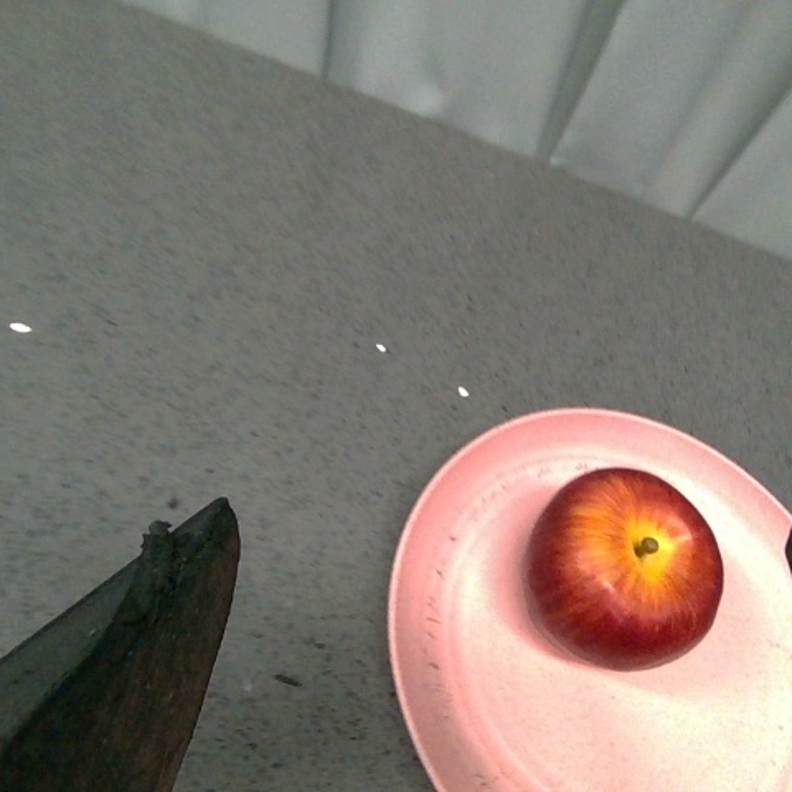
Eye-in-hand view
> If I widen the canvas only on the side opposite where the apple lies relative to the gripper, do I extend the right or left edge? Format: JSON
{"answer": "left"}
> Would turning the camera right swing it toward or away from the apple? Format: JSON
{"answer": "toward"}
